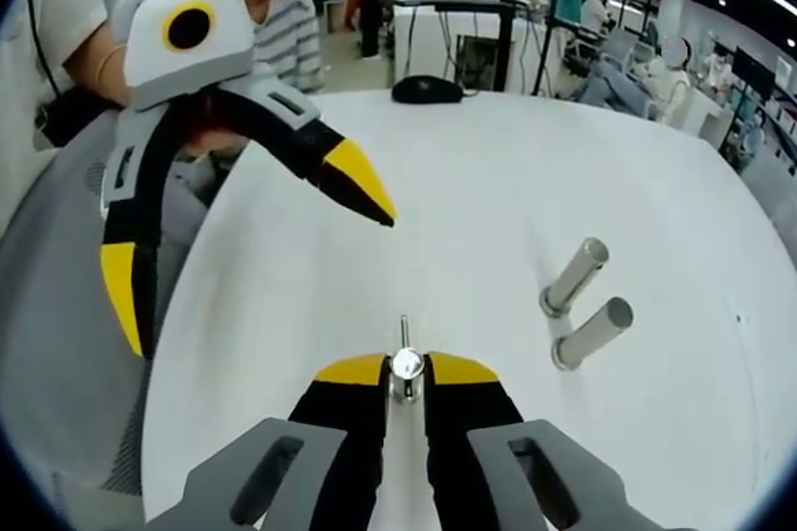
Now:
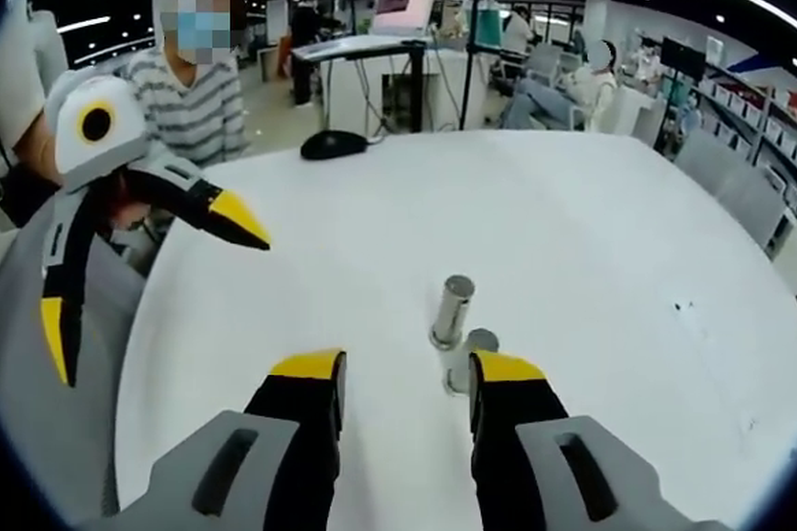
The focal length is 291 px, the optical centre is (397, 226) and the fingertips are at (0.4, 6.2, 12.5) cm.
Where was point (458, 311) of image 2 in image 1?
[587, 276]
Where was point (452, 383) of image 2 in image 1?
[561, 354]
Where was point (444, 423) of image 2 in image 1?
[547, 397]
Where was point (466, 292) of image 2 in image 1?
[602, 257]
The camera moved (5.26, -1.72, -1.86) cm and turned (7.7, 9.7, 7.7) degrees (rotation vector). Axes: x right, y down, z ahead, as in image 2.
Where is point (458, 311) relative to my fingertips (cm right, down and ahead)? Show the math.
In image 1: (587, 276)
Lens distortion: too large to triangulate
Depth: about 17.7 cm
Right of the camera: about 3.8 cm
Down from the camera: about 5.4 cm
Offset = (right, down, depth) - fingertips = (3.8, 5.4, 17.7) - (0.4, 6.2, 12.5) = (3.4, -0.8, 5.2) cm
Between the fingers? no
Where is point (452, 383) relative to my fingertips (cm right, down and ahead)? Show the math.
In image 1: (561, 354)
Lens distortion: too large to triangulate
Depth: about 17.3 cm
Right of the camera: about 3.7 cm
Down from the camera: about 10.6 cm
Offset = (right, down, depth) - fingertips = (3.7, 10.6, 17.3) - (0.4, 6.2, 12.5) = (3.3, 4.4, 4.8) cm
Between the fingers? no
